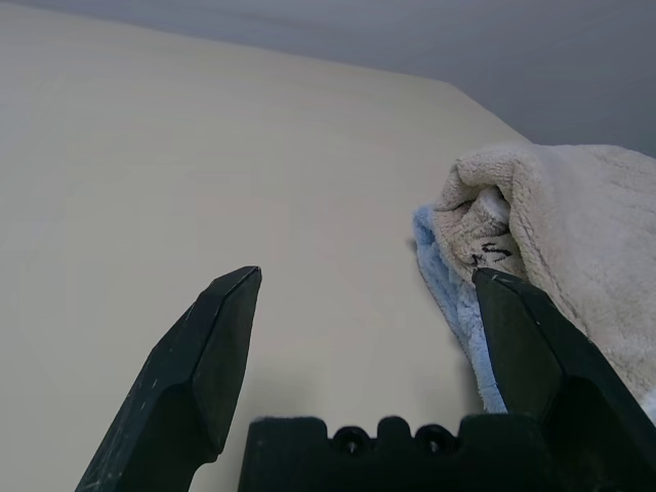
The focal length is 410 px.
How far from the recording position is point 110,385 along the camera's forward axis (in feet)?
0.538

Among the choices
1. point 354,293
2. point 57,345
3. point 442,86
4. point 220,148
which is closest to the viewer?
point 57,345

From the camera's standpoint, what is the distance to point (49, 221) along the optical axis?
0.816ft

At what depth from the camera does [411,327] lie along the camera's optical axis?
9.10 inches

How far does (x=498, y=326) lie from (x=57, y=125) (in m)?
0.424

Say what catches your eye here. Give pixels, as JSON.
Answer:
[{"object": "towel", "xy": [580, 241]}]

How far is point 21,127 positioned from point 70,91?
13.4 centimetres

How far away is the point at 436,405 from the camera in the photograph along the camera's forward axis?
0.189 m

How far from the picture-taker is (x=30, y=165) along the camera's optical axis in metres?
0.303

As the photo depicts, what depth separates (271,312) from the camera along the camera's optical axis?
220 mm

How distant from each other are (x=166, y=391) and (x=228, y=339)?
24 millimetres

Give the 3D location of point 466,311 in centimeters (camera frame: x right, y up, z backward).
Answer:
(7.5, -3.4, -21.4)

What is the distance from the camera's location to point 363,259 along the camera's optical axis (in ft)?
0.918

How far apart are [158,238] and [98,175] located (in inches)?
3.92

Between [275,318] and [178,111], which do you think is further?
[178,111]

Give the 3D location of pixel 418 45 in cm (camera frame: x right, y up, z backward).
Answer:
(21.2, 45.2, -90.9)

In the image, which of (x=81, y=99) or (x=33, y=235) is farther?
(x=81, y=99)

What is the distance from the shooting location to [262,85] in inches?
25.93
